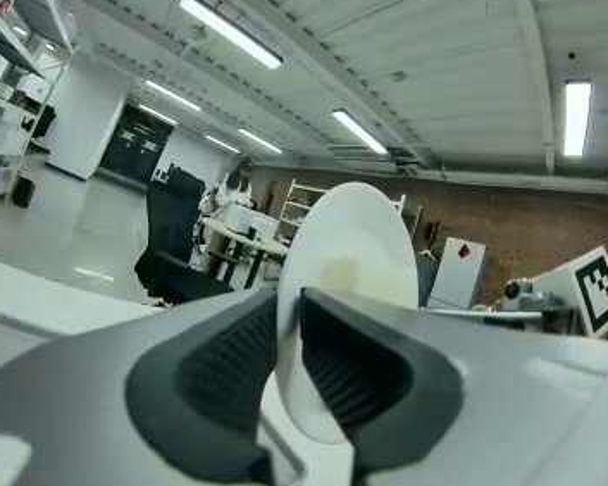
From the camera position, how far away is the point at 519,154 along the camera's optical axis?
9.062 feet

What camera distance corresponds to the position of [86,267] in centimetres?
186.7

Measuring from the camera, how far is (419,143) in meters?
3.450

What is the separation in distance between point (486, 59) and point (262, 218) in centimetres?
243.0

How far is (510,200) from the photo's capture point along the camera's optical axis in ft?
10.084

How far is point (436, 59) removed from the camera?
1757 millimetres

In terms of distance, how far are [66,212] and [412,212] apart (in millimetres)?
4895

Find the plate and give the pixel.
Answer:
(350, 235)

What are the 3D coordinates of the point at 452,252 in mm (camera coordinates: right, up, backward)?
(1827, -191, -3086)

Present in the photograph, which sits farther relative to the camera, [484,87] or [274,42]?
[274,42]

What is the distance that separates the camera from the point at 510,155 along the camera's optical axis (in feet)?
9.490

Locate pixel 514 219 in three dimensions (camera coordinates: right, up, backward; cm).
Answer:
(282.8, 14.3, -303.6)

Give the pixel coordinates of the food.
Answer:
(338, 280)

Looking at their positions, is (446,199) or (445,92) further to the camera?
(446,199)

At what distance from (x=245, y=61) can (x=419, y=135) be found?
104.37 inches

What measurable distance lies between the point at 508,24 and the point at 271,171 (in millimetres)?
4213

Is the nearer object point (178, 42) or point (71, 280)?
point (71, 280)

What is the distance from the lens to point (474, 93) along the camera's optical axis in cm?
202.9

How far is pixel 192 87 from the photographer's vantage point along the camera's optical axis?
12.366ft
